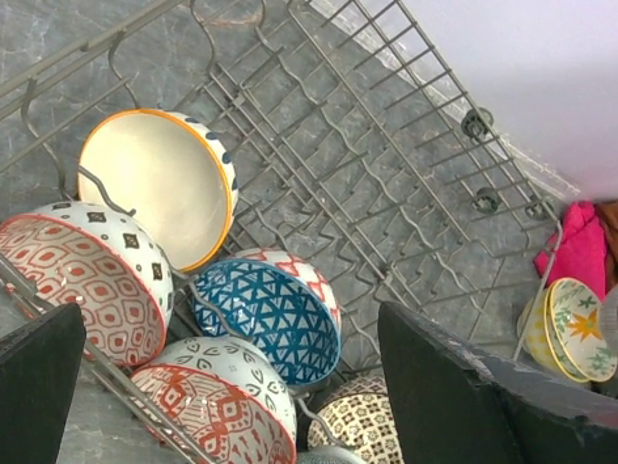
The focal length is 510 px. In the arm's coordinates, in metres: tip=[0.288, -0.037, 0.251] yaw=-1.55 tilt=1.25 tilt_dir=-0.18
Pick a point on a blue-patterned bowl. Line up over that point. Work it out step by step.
Blue-patterned bowl: pixel (267, 307)
Going straight down, the gripper lands at: (48, 372)
Error right in the picture ≈ 0.139 m
Error up in the picture ≈ 0.046 m
Picture right, in the arm's axes = (cos(yaw), sin(yaw)) = (cos(-1.55), sin(-1.55)) = (0.021, -1.000)
Picture up, in the arm's axes = (-sin(yaw), cos(yaw)) = (1.000, 0.021)
Move = error right * picture right + error up * picture up = 0.139 * (0.021, -1.000) + 0.046 * (1.000, 0.021) = (0.049, -0.138) m
New position = tip + move = (0.288, -0.037) + (0.049, -0.138) = (0.337, -0.175) m
Distance to move = sqrt(0.049^2 + (-0.138)^2) = 0.146 m
Lined up before moving (within 0.02 m)? 0.146 >= 0.02, so no
